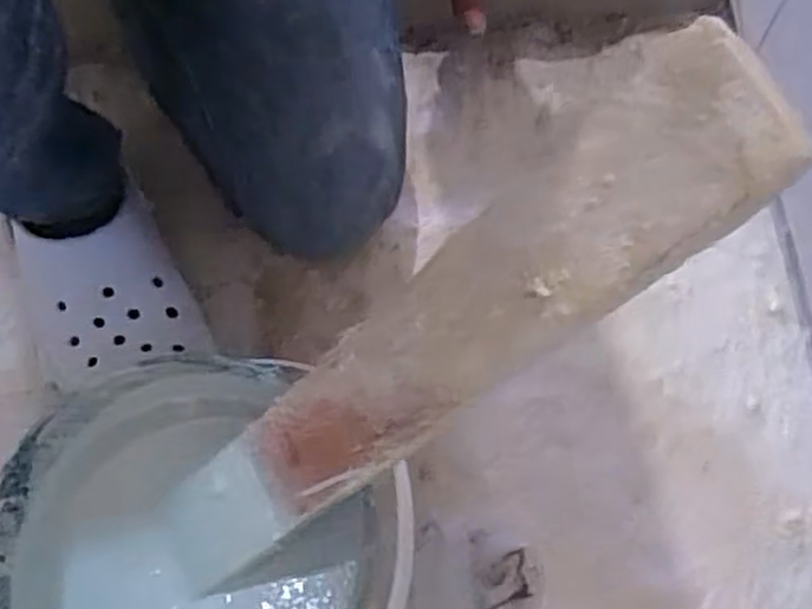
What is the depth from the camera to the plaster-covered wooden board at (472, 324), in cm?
32.4
